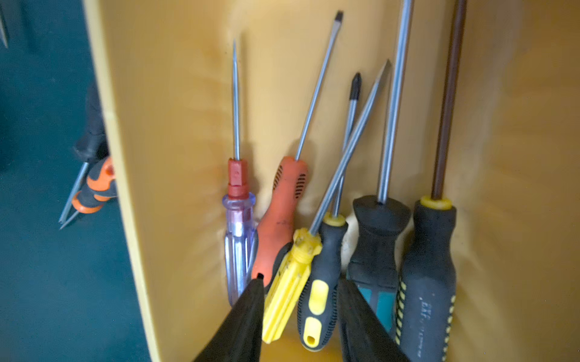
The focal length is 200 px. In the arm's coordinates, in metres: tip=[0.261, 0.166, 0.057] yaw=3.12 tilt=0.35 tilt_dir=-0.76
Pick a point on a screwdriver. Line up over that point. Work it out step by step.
Screwdriver: pixel (323, 281)
Where the gripper would land: (310, 264)
Gap right in the picture ≈ 0.008 m
Gap up in the picture ≈ -0.009 m
Picture right, in the arm's axes = (cos(yaw), sin(yaw)) = (cos(3.12), sin(3.12)) = (-1.000, 0.022)
Picture up, in the arm's axes = (-sin(yaw), cos(yaw)) = (-0.022, -1.000)
Move = gap right * picture right + gap up * picture up = 0.008 * (-1.000, 0.022) + (-0.009) * (-0.022, -1.000) = (-0.008, 0.009) m
Target = tip + move = (0.261, 0.166) + (-0.008, 0.009) = (0.253, 0.175) m
Length of the move = sqrt((-0.008)^2 + 0.009^2) = 0.012 m
Lined up to begin with (within 0.02 m)? 0.012 < 0.02, so yes
